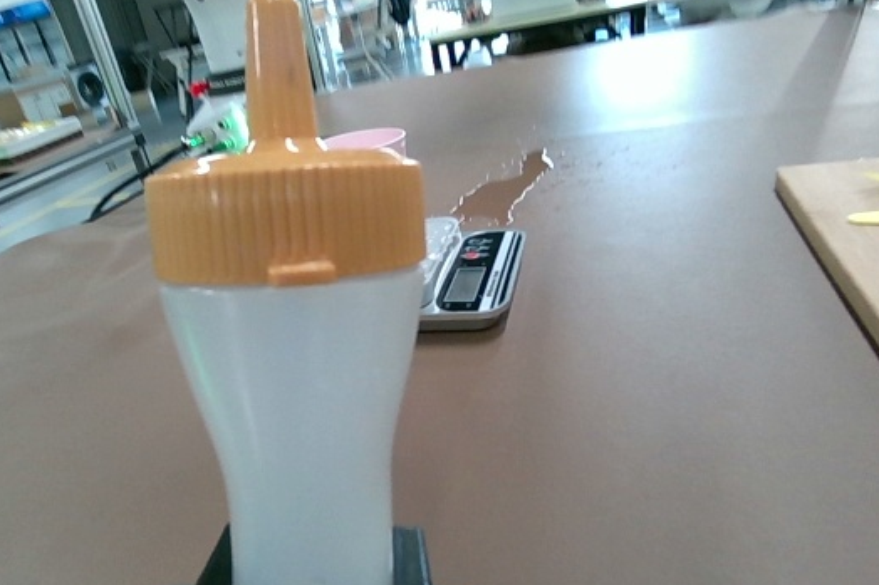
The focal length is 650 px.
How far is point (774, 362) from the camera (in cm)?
35.2
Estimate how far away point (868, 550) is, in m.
0.24
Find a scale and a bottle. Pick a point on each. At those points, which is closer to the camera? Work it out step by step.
Scale: pixel (472, 270), depth ≈ 48.5 cm
Bottle: pixel (289, 245), depth ≈ 9.7 cm
Comparison: 9.7 < 48.5
Closer to the camera: bottle
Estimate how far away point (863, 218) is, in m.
0.44
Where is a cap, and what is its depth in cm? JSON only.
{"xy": [292, 212], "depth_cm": 9.7}
